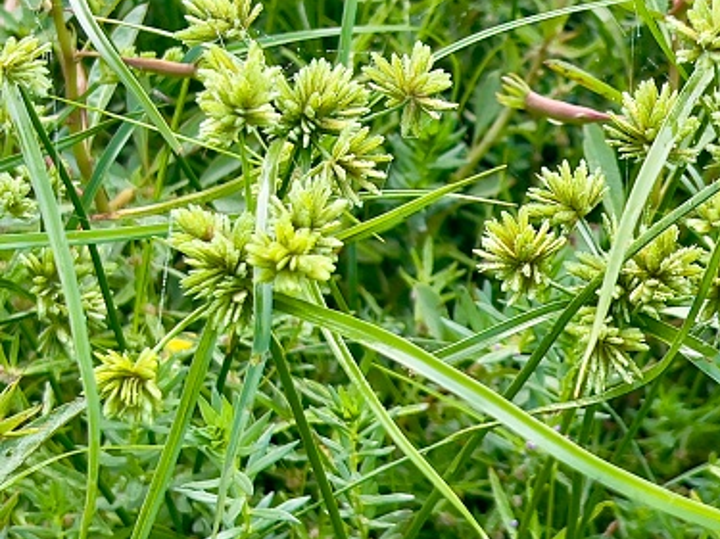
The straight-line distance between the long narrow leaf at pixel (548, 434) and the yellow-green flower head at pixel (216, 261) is 7.9 centimetres.
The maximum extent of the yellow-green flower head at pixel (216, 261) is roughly 2.6 centimetres.
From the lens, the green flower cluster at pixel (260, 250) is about 40.8 centimetres away.
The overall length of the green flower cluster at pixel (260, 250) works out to 3.8 centimetres.
